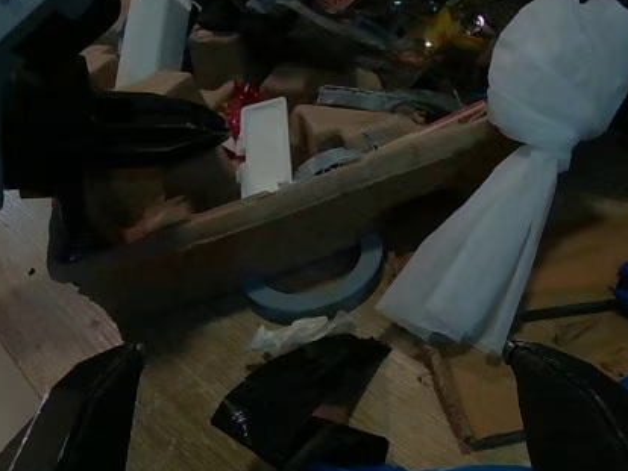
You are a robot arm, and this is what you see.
Query: What distance separates the spot at pixel (270, 368) from the camera? Round it. Don't use digits.
Result: twenty centimetres
Query: What distance separates the spot at pixel (325, 202) from the camera? Round it. Don't use digits.
Result: twenty-five centimetres
Query: What distance separates the spot at pixel (235, 134) from the camera? Round it. Don't use digits.
Result: thirty-four centimetres
Query: What distance separates the spot at pixel (431, 38) from the camera? Round it. Don't use digits.
Result: thirty-one centimetres
Query: What distance separates the spot at pixel (545, 97) from the camera? Round it. Don't use digits.
Result: twenty-two centimetres
Query: What distance separates the spot at pixel (575, 300) from the camera? Round it. Don't use digits.
Result: twenty-two centimetres
Query: depth from camera for the spot at pixel (445, 31)
Round it. Don't use digits.
Result: thirty-one centimetres
Query: Straight-line distance, the spot at pixel (270, 368) to the spot at pixel (575, 300)? Round it. Don't use digits.
Result: eleven centimetres
